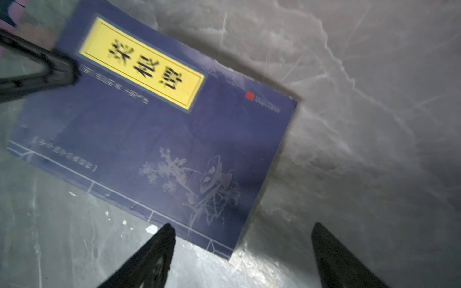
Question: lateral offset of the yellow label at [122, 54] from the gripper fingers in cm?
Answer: Just about 9.3 cm to the left.

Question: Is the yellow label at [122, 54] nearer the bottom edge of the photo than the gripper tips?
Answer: No.

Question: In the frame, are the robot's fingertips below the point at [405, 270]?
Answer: No.

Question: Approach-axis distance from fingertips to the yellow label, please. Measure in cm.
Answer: About 8.3 cm.

